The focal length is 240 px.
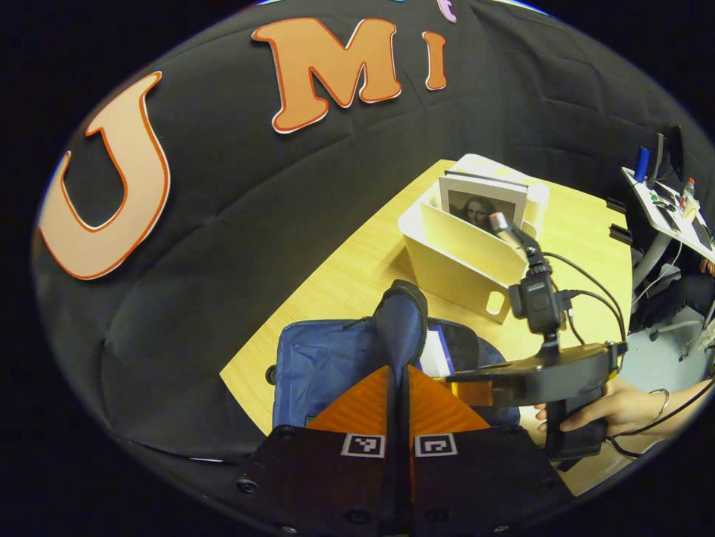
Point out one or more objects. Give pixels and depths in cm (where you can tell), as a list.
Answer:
- portrait cover [484, 206]: 37.3 cm
- book [435, 351]
- cream bookshelf [466, 256]
- light wooden table [362, 268]: 61.3 cm
- blue schoolbag [317, 365]: 37.4 cm

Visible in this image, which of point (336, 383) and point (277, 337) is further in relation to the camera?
point (277, 337)

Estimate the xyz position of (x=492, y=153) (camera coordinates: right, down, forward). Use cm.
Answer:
(77.5, -79.5, 109.8)

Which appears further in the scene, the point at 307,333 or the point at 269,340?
the point at 269,340

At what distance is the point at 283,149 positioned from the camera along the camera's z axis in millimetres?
372

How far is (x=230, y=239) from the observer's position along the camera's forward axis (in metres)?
0.399

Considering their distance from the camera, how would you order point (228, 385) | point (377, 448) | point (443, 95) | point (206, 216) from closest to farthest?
point (377, 448)
point (206, 216)
point (228, 385)
point (443, 95)

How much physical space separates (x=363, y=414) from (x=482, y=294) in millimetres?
363

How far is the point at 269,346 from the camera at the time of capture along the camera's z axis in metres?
0.538

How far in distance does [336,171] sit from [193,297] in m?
0.432

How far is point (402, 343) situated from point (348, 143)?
50.9 cm

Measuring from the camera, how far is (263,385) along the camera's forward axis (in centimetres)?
47.3

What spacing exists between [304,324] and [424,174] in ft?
2.458

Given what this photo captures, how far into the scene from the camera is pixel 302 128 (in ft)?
1.209

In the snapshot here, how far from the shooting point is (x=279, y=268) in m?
0.538

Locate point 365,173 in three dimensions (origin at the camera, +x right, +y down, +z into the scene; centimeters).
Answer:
(1.4, -28.6, 58.8)

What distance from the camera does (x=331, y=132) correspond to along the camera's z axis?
0.426m

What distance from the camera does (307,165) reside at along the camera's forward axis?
17.21 inches
